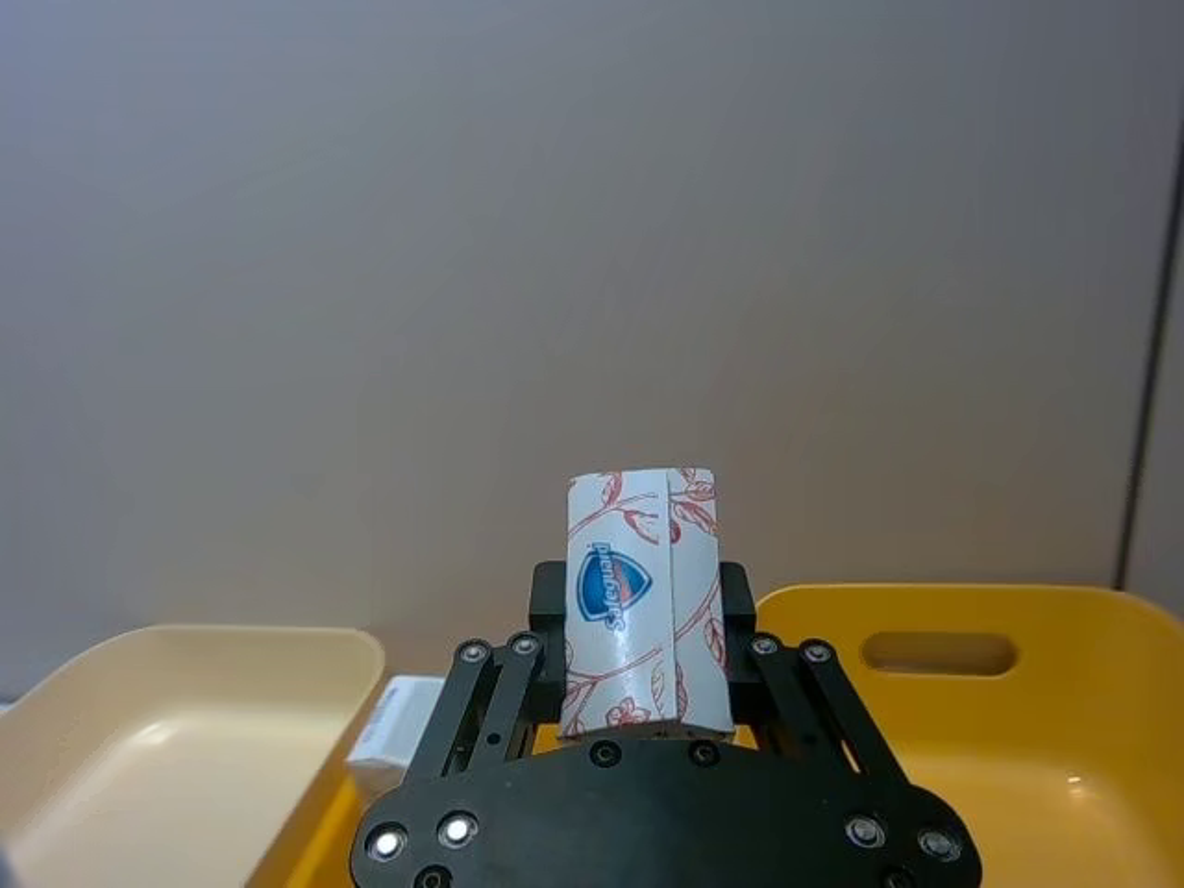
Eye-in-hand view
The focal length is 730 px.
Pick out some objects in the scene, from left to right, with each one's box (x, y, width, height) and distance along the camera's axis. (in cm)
beige plastic tray: [0, 625, 383, 263], 51.7 cm
yellow plastic bin: [289, 585, 895, 303], 39.6 cm
white box: [346, 675, 98, 124], 35.9 cm
white box: [561, 468, 173, 268], 13.1 cm

